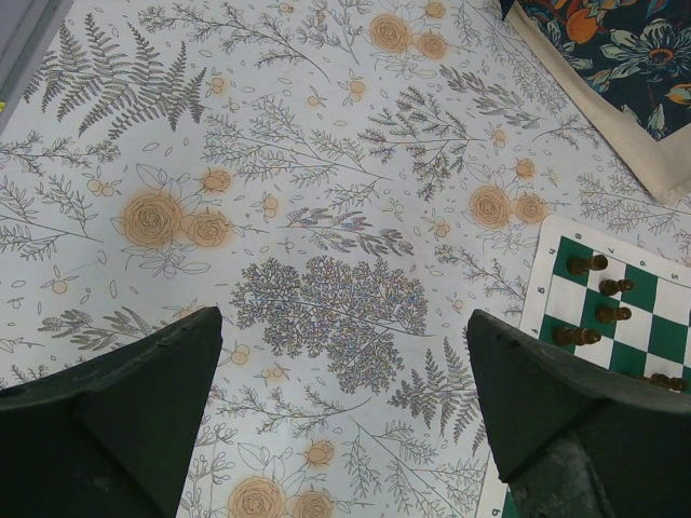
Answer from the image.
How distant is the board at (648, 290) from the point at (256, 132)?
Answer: 38.5 cm
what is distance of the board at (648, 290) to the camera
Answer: 39.3 cm
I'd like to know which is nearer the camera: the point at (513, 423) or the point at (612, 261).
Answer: the point at (513, 423)
